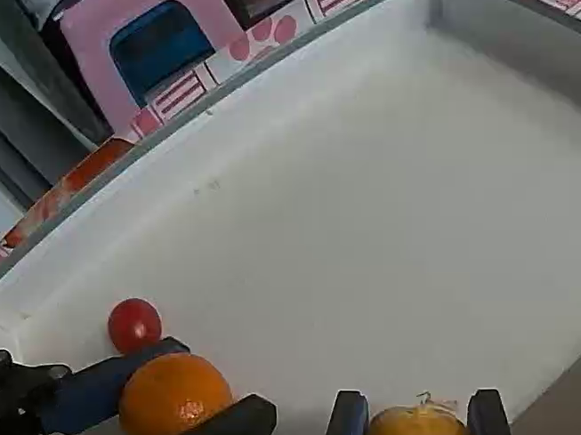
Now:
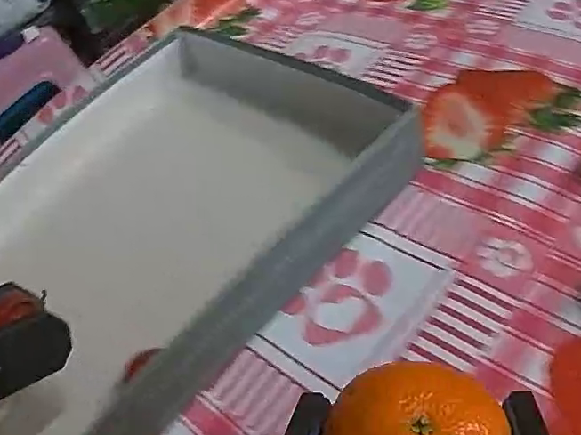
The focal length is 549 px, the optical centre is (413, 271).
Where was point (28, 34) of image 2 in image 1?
out of view
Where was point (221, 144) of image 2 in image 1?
[513, 134]
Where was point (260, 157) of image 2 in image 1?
[578, 167]
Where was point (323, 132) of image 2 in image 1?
out of view
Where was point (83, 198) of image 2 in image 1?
[300, 172]
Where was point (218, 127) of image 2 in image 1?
[502, 108]
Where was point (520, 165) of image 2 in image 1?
out of view
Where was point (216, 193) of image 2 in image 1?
[525, 207]
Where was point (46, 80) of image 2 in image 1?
out of view
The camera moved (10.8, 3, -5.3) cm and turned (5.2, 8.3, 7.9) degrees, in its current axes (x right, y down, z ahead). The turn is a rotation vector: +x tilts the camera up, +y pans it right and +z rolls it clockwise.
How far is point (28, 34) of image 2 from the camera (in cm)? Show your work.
In image 1: out of view, so can't triangulate
Depth by eye ≈ 80.6 cm
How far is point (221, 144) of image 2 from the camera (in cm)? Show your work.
In image 1: (513, 134)
Lens distortion: too large to triangulate
Depth by eye ≈ 28.2 cm
